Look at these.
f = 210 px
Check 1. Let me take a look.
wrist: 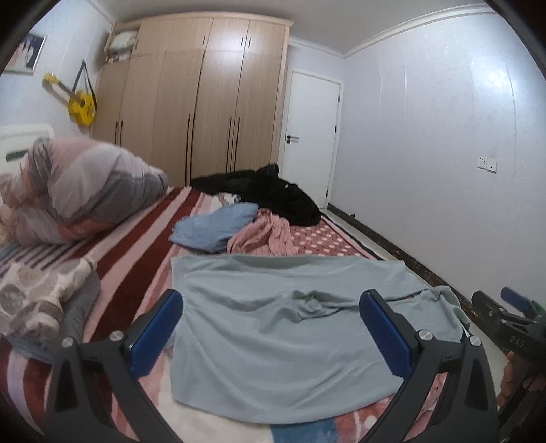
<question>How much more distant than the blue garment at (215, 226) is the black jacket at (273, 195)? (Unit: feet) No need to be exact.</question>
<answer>approximately 1ft</answer>
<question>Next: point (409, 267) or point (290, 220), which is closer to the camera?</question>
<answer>point (290, 220)</answer>
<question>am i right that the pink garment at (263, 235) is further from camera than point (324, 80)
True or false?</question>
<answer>false</answer>
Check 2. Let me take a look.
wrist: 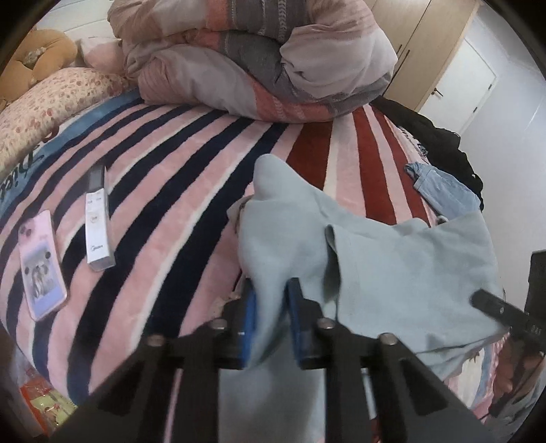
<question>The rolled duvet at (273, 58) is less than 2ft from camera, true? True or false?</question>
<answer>true</answer>
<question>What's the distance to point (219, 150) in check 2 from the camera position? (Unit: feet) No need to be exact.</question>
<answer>approximately 1ft</answer>
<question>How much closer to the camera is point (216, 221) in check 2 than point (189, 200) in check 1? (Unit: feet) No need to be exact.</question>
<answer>3ft</answer>
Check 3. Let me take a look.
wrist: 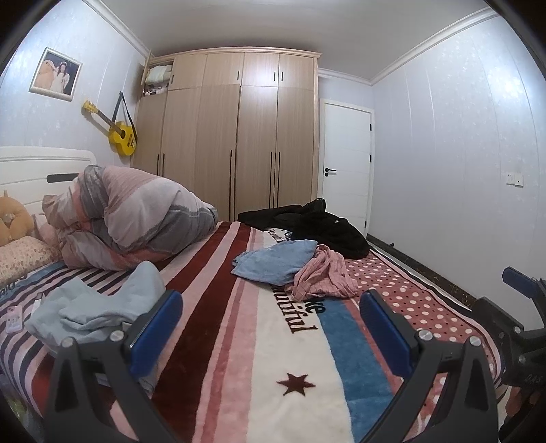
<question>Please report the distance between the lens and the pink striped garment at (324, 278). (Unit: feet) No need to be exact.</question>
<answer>approximately 2ft</answer>
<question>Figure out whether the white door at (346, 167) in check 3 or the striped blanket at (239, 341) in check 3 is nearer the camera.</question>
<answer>the striped blanket</answer>
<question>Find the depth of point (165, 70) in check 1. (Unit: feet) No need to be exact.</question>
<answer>approximately 5ft</answer>
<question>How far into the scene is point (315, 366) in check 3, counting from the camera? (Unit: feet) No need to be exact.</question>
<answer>approximately 1ft</answer>
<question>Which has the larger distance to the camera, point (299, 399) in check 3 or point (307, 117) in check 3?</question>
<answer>point (307, 117) in check 3</answer>
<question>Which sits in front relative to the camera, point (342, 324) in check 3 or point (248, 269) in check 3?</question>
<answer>point (342, 324) in check 3</answer>
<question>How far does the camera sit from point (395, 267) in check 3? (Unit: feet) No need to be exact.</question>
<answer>approximately 2ft</answer>
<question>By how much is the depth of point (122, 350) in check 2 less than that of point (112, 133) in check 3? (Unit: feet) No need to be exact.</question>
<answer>4ft</answer>
